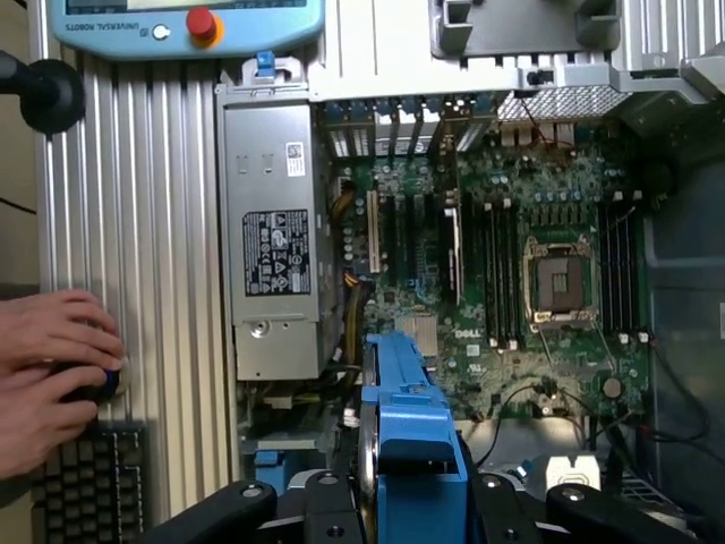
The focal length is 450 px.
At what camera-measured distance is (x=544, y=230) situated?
0.477 metres

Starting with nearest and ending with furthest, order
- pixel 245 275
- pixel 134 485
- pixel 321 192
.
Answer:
pixel 245 275 → pixel 321 192 → pixel 134 485

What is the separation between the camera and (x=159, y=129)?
0.514m

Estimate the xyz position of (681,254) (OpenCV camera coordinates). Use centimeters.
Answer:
(30.3, -2.2, 41.7)

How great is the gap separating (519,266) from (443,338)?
11.1cm

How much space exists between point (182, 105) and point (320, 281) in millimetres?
313

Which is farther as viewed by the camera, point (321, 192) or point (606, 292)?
point (606, 292)

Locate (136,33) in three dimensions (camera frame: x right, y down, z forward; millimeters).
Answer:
(-241, -261, 472)

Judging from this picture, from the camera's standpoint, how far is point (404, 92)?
1.082 ft

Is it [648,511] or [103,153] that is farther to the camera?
[103,153]

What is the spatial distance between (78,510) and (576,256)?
606mm

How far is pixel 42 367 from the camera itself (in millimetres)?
454

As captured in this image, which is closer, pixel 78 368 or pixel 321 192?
pixel 321 192

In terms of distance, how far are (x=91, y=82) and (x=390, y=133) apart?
372mm

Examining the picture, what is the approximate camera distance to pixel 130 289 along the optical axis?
51.9cm

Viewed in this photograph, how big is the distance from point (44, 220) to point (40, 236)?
0.019 metres

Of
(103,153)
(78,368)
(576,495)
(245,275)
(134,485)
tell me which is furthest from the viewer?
(103,153)

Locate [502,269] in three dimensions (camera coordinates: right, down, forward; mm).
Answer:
(150, -9, 473)

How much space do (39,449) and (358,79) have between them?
446 millimetres

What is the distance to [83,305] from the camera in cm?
47.6

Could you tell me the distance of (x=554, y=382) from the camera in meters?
0.473

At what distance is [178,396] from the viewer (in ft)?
1.694

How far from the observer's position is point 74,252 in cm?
52.1
